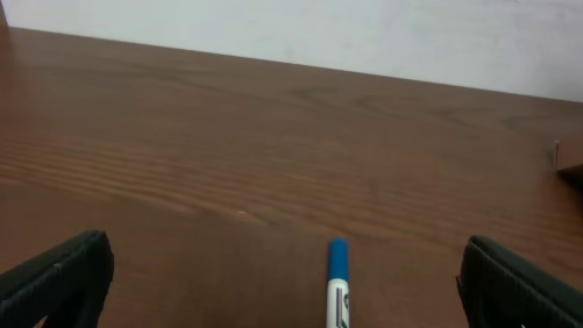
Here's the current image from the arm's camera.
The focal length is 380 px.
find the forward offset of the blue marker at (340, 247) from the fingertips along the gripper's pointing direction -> About 147mm along the axis.
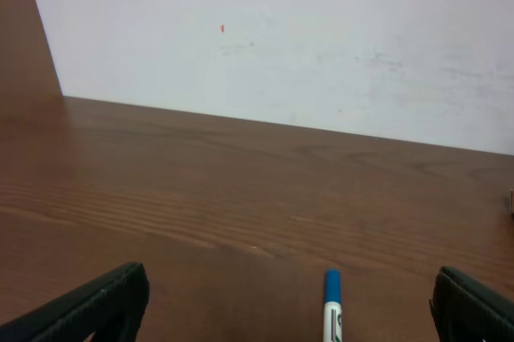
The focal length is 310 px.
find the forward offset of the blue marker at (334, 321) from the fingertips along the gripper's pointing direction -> About 99mm along the axis.
